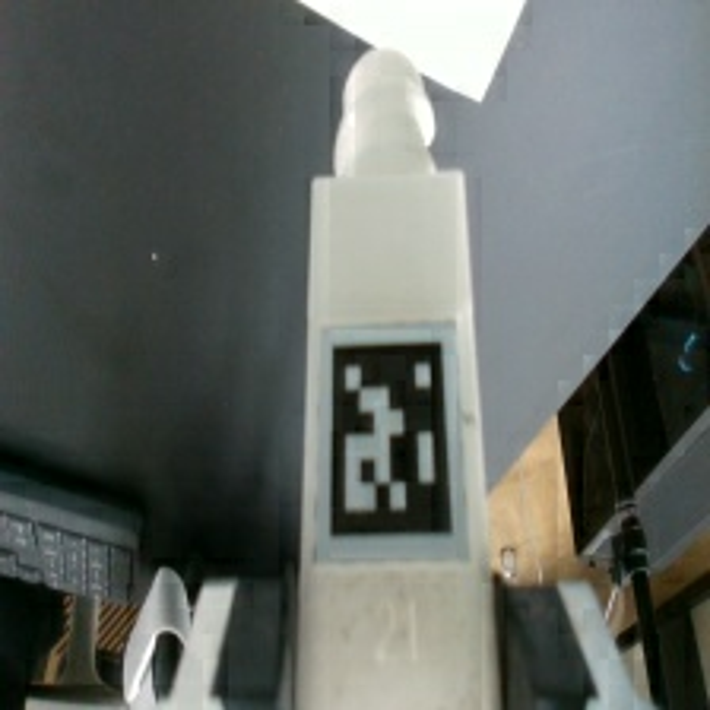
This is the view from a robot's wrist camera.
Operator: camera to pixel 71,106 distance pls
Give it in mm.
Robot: Somewhere near 236mm.
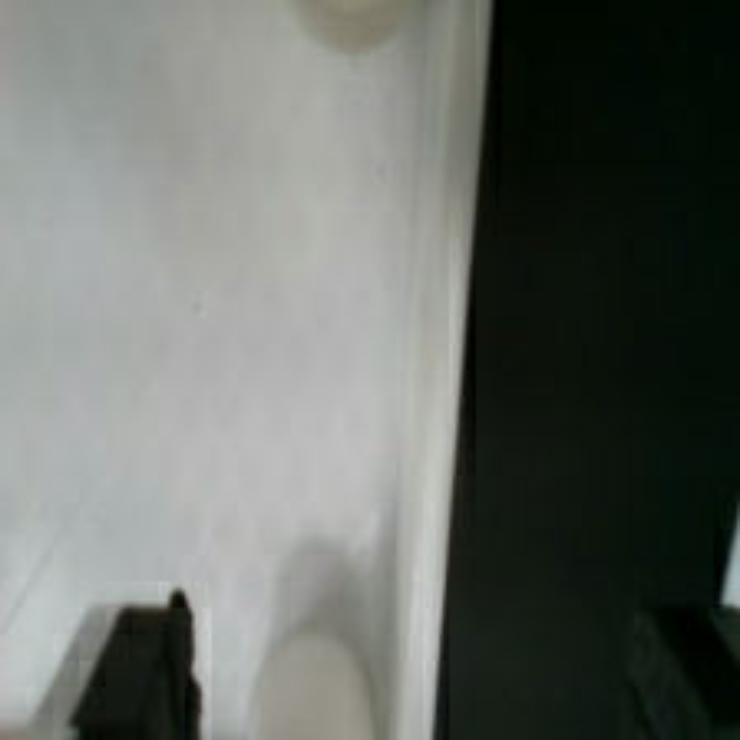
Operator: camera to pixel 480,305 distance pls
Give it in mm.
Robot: Somewhere near 139mm.
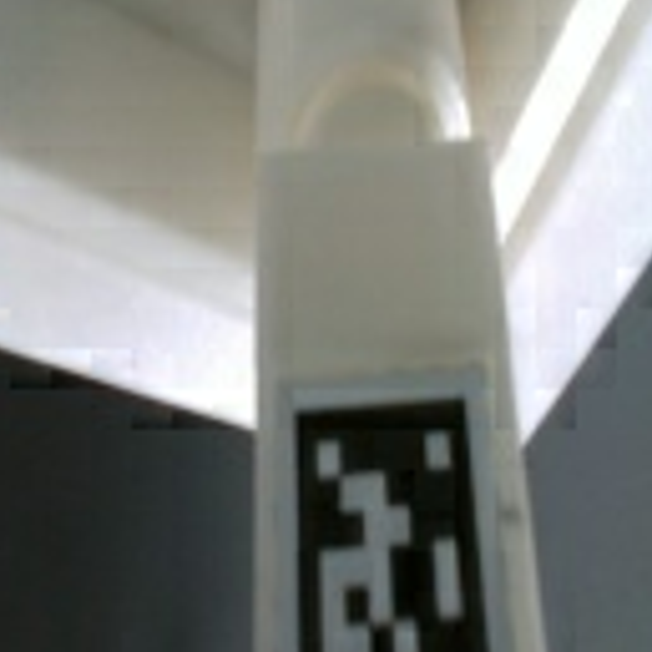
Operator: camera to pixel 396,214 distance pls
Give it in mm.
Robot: Somewhere near 100mm.
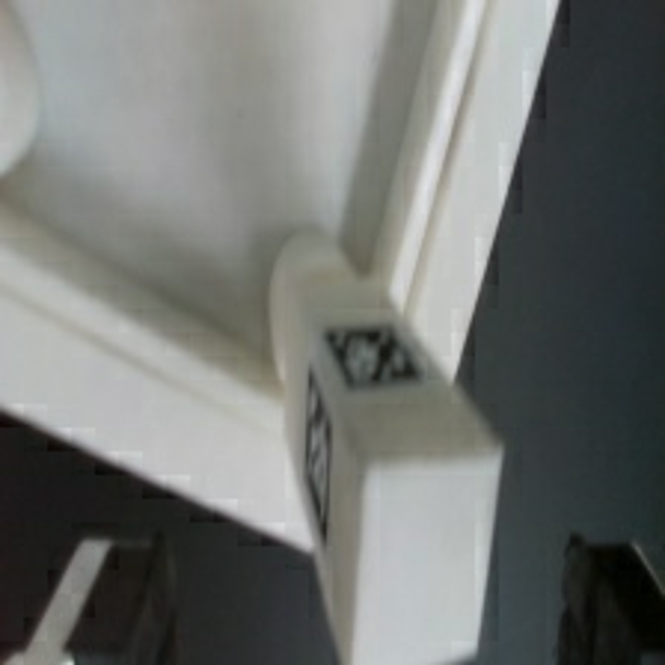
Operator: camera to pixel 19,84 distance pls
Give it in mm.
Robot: Somewhere near 144mm.
